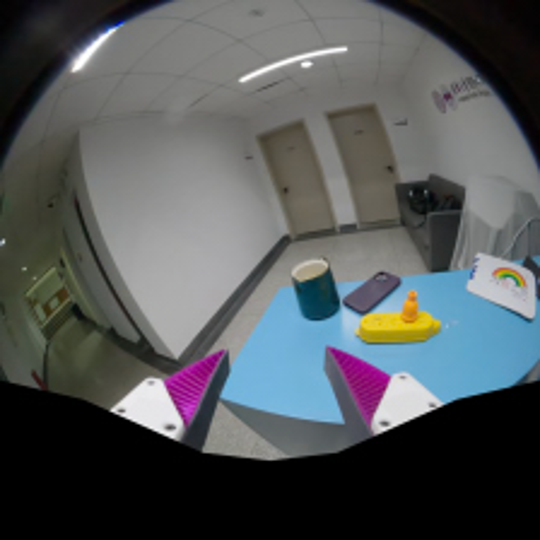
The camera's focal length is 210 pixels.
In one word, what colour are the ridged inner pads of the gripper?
Magenta
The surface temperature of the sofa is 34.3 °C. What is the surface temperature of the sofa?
34.3 °C
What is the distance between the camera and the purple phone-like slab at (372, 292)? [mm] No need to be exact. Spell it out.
Four hundred seventy-nine millimetres.
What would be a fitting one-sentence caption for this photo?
A two-fingered gripper approaches a tabletop holding a few small objects in a white-walled room.
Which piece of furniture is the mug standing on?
The mug is standing on the table.
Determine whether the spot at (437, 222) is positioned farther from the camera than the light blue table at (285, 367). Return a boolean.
True
